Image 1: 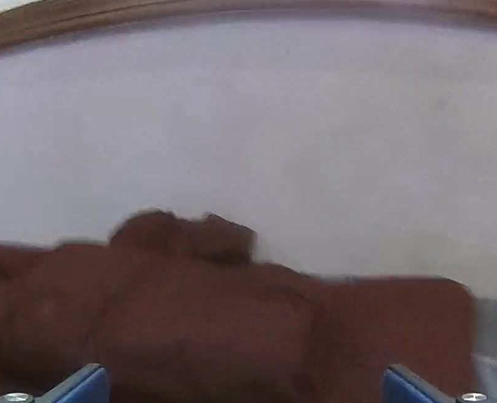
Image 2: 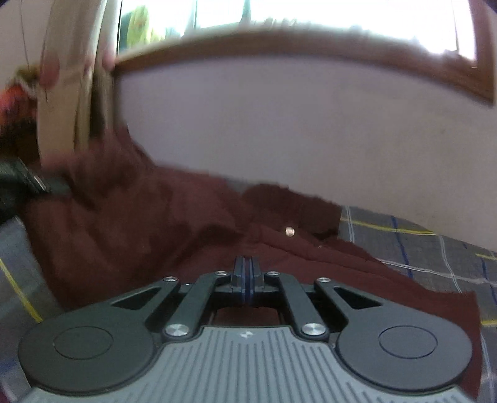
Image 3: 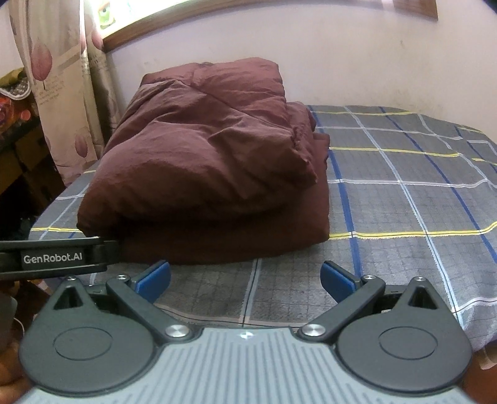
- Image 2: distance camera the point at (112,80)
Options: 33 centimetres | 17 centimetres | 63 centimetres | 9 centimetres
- 63 centimetres
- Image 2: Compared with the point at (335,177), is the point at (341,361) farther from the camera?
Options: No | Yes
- No
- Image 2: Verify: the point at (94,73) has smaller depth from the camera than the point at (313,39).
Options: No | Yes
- No
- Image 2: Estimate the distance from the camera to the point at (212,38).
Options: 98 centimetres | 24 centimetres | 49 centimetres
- 49 centimetres
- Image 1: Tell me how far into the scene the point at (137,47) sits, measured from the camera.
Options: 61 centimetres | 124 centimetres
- 61 centimetres
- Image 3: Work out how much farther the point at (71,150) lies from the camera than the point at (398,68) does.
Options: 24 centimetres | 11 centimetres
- 24 centimetres
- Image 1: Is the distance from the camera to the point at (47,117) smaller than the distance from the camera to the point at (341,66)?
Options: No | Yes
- No
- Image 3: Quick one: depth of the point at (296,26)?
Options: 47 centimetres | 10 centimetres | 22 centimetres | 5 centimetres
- 47 centimetres
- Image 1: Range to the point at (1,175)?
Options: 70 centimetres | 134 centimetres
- 70 centimetres
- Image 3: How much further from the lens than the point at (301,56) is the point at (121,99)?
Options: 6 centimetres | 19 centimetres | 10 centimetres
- 19 centimetres
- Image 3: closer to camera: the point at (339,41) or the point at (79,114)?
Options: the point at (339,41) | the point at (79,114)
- the point at (339,41)
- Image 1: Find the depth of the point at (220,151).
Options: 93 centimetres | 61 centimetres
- 61 centimetres
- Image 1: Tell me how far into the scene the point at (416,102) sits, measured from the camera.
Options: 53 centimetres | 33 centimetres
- 53 centimetres
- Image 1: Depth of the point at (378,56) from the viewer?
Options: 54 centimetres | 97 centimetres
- 54 centimetres
